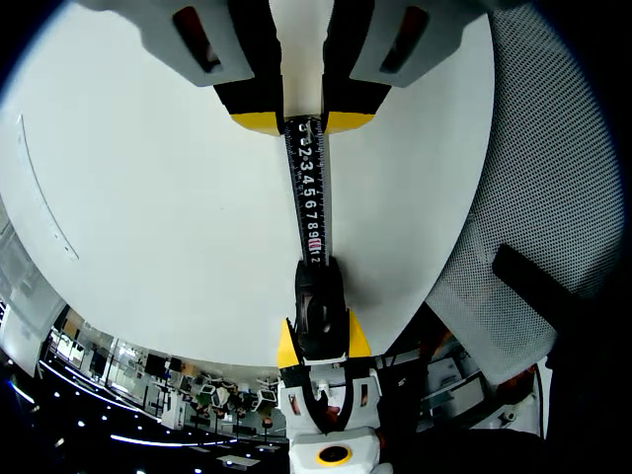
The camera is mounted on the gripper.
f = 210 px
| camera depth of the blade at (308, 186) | 5.5 in. |
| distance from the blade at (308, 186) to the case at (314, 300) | 3.7 in. |
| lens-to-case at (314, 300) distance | 6.7 in. |
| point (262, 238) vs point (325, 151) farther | Point (262, 238). |
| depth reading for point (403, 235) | 7.5 in. |
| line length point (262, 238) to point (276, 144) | 3.4 in. |
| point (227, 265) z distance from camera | 8.1 in. |
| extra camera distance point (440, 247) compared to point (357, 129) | 3.1 in. |
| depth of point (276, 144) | 5.2 in. |
